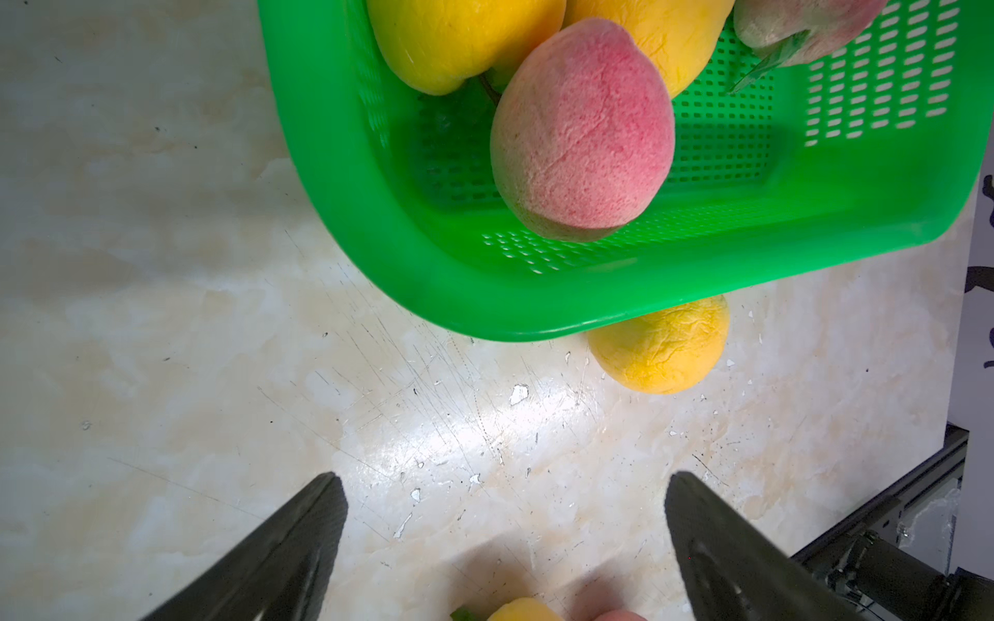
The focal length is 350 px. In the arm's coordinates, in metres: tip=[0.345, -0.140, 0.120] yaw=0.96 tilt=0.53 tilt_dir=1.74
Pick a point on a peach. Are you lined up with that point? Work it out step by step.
Peach: pixel (581, 134)
Going straight down, the gripper lands at: (426, 377)
Offset right in the picture ≈ 0.034 m
Offset up in the picture ≈ 0.097 m
Picture right, in the arm's axes = (cos(yaw), sin(yaw)) = (cos(0.96), sin(0.96)) = (0.574, 0.819)
Picture up, in the arm's axes = (-sin(yaw), cos(yaw)) = (-0.819, 0.574)
Move = offset right · picture right + offset up · picture up = 0.034 · (0.574, 0.819) + 0.097 · (-0.819, 0.574) = (-0.060, 0.084) m
Goal = tip + move = (0.345, -0.140) + (-0.060, 0.084) = (0.285, -0.056) m
Length of the move = √((-0.060)² + 0.084²) = 0.103 m
Lined up (within 0.02 m)? 0.103 ≥ 0.02, so no
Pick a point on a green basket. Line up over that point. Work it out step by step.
Green basket: pixel (823, 171)
Going straight down, the gripper lands at: (426, 377)
Offset right in the picture ≈ 0.294 m
Offset up in the picture ≈ 0.122 m
Picture right, in the arm's axes = (cos(yaw), sin(yaw)) = (cos(0.96), sin(0.96)) = (0.574, 0.819)
Picture up, in the arm's axes = (-sin(yaw), cos(yaw)) = (-0.819, 0.574)
Move = offset right · picture right + offset up · picture up = 0.294 · (0.574, 0.819) + 0.122 · (-0.819, 0.574) = (0.069, 0.311) m
Goal = tip + move = (0.345, -0.140) + (0.069, 0.311) = (0.414, 0.171) m
Length of the move = √(0.069² + 0.311²) = 0.319 m
Lined up before the move (within 0.02 m)? 0.319 ≥ 0.02, so no
